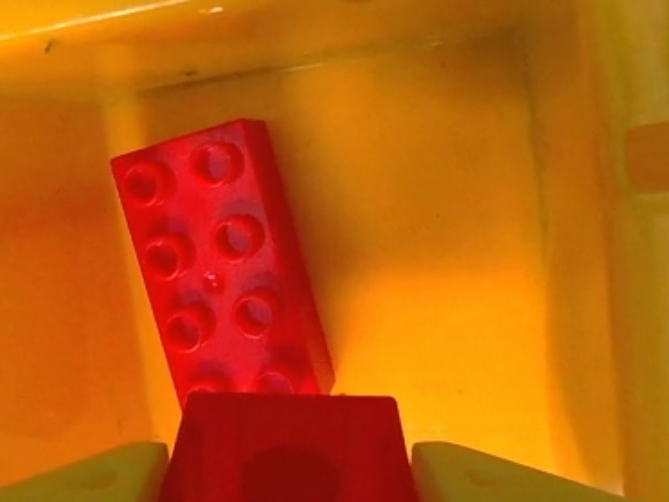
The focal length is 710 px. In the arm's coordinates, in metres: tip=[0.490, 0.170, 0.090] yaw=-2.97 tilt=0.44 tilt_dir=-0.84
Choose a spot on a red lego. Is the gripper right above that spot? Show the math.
Red lego: at (200, 193)
Going straight down, the gripper lands at: (288, 475)
Gap right in the picture ≈ -0.032 m
Gap up in the picture ≈ 0.034 m
Picture right, in the arm's axes = (cos(yaw), sin(yaw)) = (cos(-2.97), sin(-2.97)) = (-0.985, -0.171)
Picture up, in the arm's axes = (-sin(yaw), cos(yaw)) = (0.171, -0.985)
Move = gap right * picture right + gap up * picture up = -0.032 * (-0.985, -0.171) + 0.034 * (0.171, -0.985) = (0.037, -0.028) m
Goal = tip + move = (0.490, 0.170) + (0.037, -0.028) = (0.527, 0.142) m
Distance to move = sqrt(0.037^2 + (-0.028)^2) = 0.046 m
Lined up (within 0.02 m)? 0.046 >= 0.02, so no
